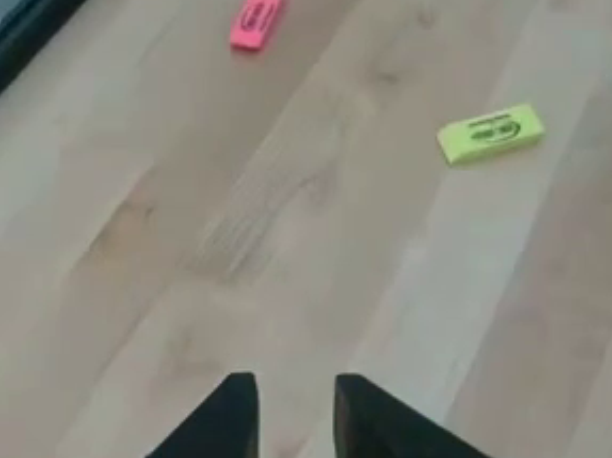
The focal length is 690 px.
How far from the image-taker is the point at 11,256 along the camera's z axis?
13.22 inches

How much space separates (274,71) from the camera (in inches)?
15.68

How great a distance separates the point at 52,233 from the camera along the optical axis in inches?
13.48

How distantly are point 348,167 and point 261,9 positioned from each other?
0.406ft

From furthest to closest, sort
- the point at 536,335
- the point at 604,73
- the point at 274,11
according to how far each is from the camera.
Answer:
the point at 274,11 > the point at 604,73 > the point at 536,335

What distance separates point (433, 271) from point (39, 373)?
0.613ft

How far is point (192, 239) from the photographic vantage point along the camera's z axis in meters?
0.338

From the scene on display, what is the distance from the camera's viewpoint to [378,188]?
1.150 feet

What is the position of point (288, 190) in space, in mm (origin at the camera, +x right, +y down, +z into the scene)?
(-9, -19, 353)

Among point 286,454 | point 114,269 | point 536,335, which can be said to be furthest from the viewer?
point 114,269

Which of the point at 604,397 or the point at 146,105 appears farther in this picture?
the point at 146,105

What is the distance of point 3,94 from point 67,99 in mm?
41

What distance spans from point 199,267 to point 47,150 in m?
0.118

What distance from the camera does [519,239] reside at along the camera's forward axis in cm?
33.2

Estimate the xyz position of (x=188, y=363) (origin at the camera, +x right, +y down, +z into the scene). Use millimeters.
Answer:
(-53, 60, 302)

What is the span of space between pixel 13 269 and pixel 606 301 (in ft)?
0.909

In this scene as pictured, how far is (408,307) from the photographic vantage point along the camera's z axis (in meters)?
0.314

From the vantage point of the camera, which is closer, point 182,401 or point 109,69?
point 182,401

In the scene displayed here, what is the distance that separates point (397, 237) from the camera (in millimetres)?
335

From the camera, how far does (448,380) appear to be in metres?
0.295

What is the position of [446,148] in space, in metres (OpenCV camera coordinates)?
(0.069, -0.040, 0.359)

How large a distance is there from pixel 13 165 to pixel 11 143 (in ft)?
0.053
